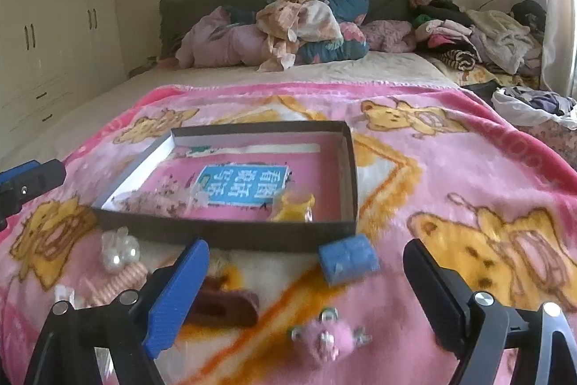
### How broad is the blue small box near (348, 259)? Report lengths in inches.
About 1.7 inches, judging by the image.

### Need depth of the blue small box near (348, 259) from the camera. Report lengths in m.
0.201 meters.

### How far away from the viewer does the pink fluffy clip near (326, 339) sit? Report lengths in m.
0.142 meters from the camera.

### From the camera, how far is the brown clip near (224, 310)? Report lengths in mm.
The brown clip near (224, 310) sits about 174 millimeters away.

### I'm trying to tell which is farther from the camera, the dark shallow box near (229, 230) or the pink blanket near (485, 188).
The pink blanket lies farther out.

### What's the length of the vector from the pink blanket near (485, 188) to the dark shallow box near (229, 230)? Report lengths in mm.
I'd say 306 millimeters.

